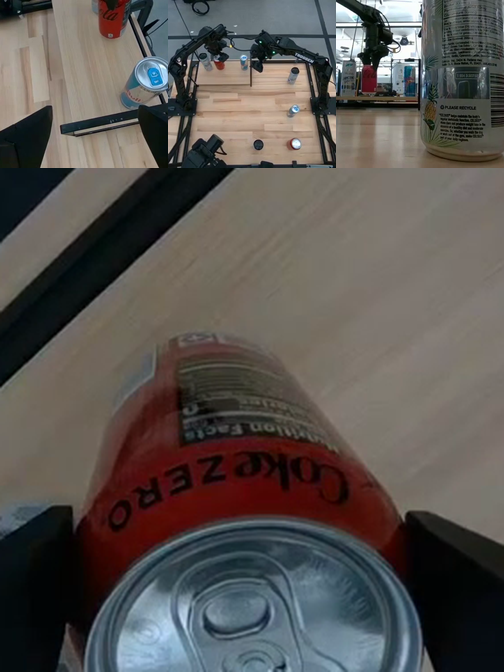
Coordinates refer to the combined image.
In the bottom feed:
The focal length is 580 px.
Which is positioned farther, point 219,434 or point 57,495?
point 57,495

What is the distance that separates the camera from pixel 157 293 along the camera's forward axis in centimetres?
20.3

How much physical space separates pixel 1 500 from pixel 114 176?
0.441 ft

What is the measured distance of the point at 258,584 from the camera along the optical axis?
0.08 meters

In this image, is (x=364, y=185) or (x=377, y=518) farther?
(x=364, y=185)

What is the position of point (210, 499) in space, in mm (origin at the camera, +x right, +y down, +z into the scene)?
(-6, 11, 82)

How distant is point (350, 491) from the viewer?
0.09m

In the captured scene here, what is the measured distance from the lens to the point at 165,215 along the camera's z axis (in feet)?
0.70

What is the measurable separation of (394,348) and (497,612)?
14.9 centimetres

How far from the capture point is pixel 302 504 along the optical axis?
0.271 ft

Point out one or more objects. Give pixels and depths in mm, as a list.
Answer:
- red Coke Zero can [240,580]: 83 mm

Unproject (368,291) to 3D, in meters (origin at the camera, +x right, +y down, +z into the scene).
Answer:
(0.041, -0.046, 0.211)

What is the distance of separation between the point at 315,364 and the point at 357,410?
0.03 m

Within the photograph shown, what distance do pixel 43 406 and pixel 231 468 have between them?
0.15 m

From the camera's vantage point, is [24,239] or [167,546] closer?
[167,546]

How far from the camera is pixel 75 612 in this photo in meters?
0.09

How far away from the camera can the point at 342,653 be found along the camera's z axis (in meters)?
0.09

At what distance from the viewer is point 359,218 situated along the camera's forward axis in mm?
203
